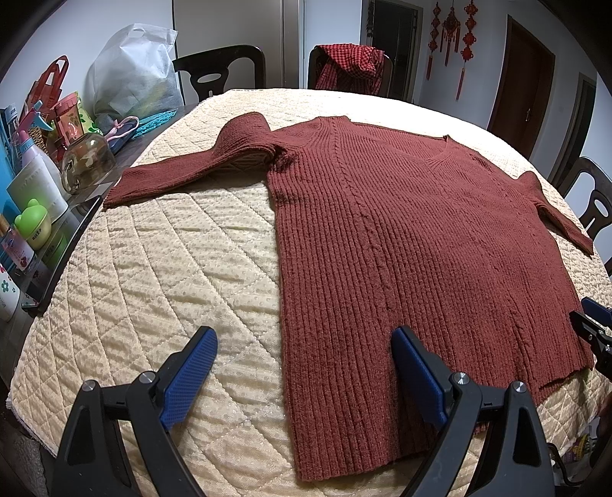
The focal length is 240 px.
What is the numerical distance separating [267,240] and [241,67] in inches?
31.86

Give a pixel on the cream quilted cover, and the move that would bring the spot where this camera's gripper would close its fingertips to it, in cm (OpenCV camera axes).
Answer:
(172, 268), offset (-7.6, -3.1, -0.7)

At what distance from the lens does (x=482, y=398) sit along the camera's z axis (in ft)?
0.158

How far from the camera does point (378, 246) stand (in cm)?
12.8

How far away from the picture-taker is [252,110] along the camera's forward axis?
0.352 meters

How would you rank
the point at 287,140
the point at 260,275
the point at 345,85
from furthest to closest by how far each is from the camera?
the point at 345,85 > the point at 287,140 > the point at 260,275

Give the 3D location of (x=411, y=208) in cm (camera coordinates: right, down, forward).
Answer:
(7.8, -3.8, 15.2)

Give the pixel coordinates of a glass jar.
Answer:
[86,163]

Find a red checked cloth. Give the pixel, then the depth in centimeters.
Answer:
[352, 65], 72.8 centimeters

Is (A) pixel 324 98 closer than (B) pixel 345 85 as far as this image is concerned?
Yes

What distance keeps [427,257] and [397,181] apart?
0.086 metres

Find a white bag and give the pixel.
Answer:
(134, 73)

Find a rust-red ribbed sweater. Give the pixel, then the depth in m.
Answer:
[402, 237], 0.132 m

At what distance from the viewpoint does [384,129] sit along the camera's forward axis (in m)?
0.273

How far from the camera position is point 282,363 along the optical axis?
9.1 cm

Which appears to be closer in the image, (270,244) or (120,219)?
(270,244)

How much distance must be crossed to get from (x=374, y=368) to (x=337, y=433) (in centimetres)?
3.0

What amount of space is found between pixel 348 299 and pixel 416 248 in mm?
55

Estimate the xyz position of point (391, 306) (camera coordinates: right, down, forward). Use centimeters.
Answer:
(4.3, 2.2, 10.7)

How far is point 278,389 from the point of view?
3.33 inches

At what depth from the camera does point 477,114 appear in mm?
1503

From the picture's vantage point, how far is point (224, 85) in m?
0.610
